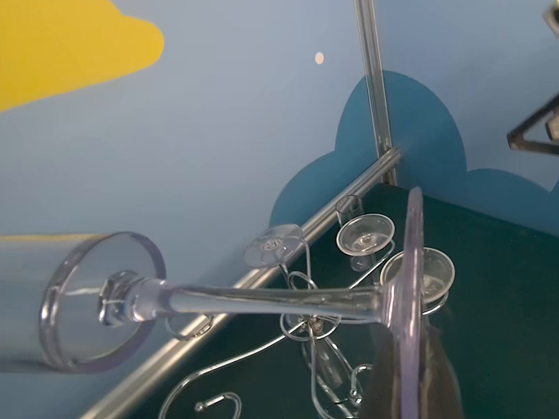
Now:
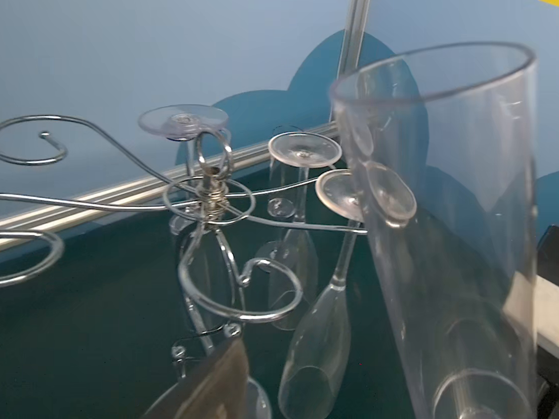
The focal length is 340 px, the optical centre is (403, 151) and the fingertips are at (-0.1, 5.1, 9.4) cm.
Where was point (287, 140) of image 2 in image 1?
[349, 228]
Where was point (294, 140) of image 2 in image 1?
[355, 226]
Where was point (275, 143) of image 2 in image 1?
[341, 234]
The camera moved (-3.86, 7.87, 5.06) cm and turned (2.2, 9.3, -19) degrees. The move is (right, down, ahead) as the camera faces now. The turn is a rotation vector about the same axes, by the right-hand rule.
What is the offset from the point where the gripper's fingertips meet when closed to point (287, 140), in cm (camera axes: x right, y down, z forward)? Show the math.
Same point in image 1: (349, 228)
Lens distortion: small, but non-square pixels can throw off triangulation
Depth by eye ≈ 32.8 cm
Right of the camera = (x - centre x) * depth / focal length = (287 - 403) * 32.8 / 340 = -11.2 cm
Down from the camera = (y - centre y) * depth / focal length = (140 - 151) * 32.8 / 340 = -1.1 cm
Offset = (right, down, depth) - fingertips = (-11.2, -1.1, 32.8) - (-0.1, 5.1, 9.4) = (-11.1, -6.2, 23.4) cm
Between the fingers? no
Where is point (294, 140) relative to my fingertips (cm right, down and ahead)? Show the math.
Same point in image 1: (355, 226)
Lens distortion: small, but non-square pixels can throw off triangulation
Depth by eye ≈ 33.3 cm
Right of the camera = (x - centre x) * depth / focal length = (294 - 403) * 33.3 / 340 = -10.7 cm
Down from the camera = (y - centre y) * depth / focal length = (140 - 151) * 33.3 / 340 = -1.1 cm
Offset = (right, down, depth) - fingertips = (-10.7, -1.1, 33.3) - (-0.1, 5.1, 9.4) = (-10.6, -6.2, 23.9) cm
Between the fingers? no
